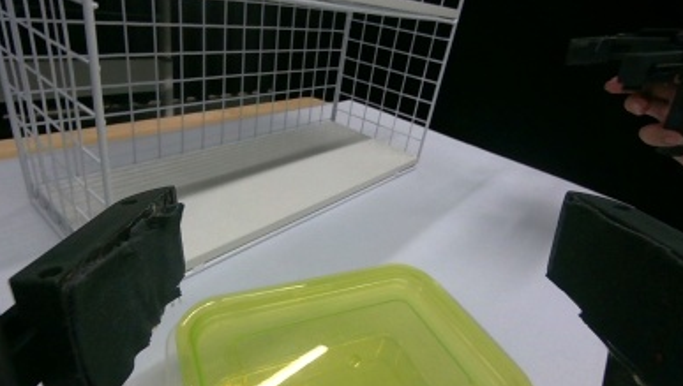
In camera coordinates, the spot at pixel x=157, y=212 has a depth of 3.1 inches.
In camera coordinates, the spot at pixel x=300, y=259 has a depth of 12.3 inches.
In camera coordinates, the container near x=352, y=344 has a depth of 9.6 inches.
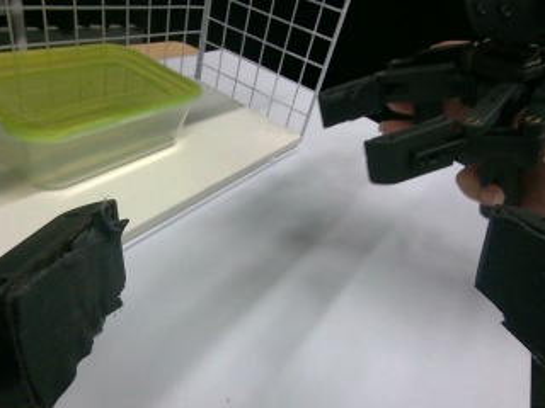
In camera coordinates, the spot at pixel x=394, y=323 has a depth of 9.7 inches.
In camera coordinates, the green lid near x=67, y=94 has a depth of 12.0 inches.
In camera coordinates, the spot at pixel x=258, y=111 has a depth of 16.5 inches.
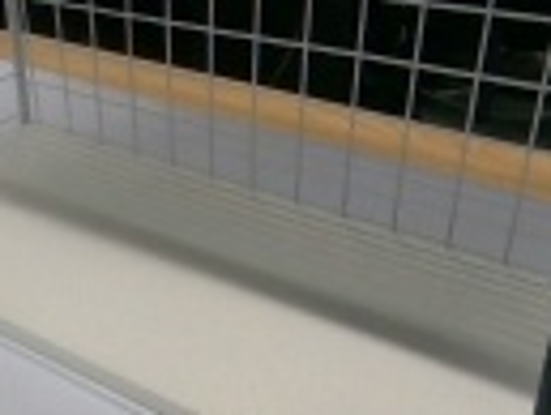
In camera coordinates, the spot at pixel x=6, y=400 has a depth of 14.0 inches.
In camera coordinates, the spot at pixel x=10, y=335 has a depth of 15.1 inches.
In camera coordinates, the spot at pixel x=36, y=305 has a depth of 15.3 inches.
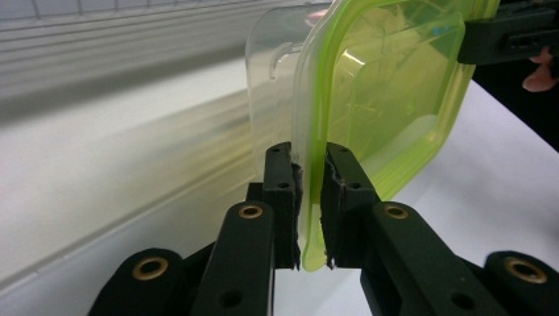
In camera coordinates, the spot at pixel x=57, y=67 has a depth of 6.9 inches.
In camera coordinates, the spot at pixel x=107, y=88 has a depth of 7.0 inches.
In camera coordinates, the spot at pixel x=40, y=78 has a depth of 6.6 inches.
